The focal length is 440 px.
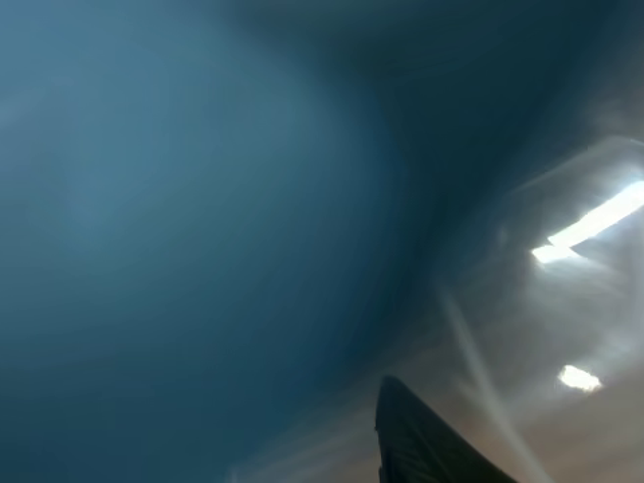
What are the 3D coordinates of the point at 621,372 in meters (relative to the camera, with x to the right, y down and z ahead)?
(0.110, 0.048, 0.167)

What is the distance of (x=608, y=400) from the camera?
17.0 centimetres

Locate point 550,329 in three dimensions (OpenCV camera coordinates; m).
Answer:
(0.078, 0.030, 0.156)

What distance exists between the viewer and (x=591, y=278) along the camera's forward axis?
15.2 centimetres

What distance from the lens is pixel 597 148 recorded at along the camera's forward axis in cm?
14.1

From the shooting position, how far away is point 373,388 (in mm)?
149

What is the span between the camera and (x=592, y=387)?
0.547 feet

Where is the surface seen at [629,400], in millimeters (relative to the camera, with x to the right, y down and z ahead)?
(116, 60, 172)

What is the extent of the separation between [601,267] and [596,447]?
77mm

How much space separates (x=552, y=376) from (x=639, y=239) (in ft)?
0.180

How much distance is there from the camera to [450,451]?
2.53 inches

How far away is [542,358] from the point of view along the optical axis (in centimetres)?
15.9

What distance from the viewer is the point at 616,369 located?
16.6 centimetres

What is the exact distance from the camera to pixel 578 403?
168 millimetres
